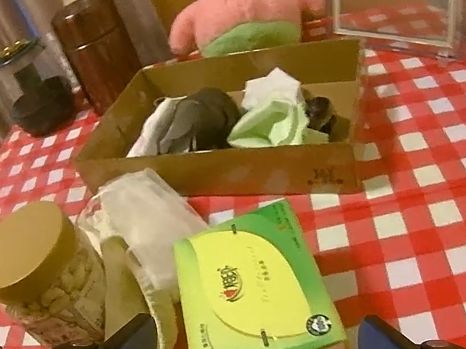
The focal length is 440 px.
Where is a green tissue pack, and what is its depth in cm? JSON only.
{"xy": [259, 305], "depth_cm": 26.8}
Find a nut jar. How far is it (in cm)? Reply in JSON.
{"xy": [44, 270], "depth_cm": 29.0}
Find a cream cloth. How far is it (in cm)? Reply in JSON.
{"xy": [149, 217], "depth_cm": 39.4}
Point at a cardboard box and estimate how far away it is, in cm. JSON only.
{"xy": [213, 168], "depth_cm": 44.0}
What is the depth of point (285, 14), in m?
0.58
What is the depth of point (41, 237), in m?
0.30
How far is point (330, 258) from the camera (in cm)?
38.2
